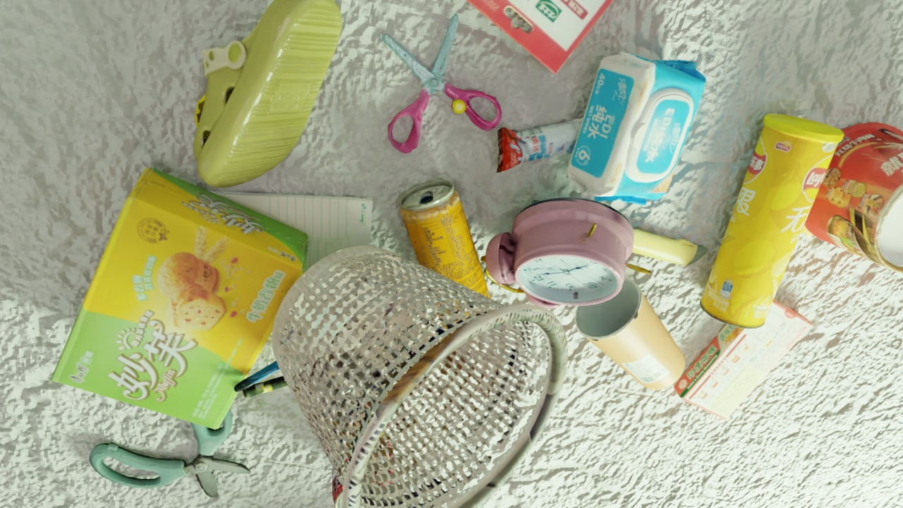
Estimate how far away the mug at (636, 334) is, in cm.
70.4
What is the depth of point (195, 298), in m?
0.565
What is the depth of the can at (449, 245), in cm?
63.7
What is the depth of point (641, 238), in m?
0.664
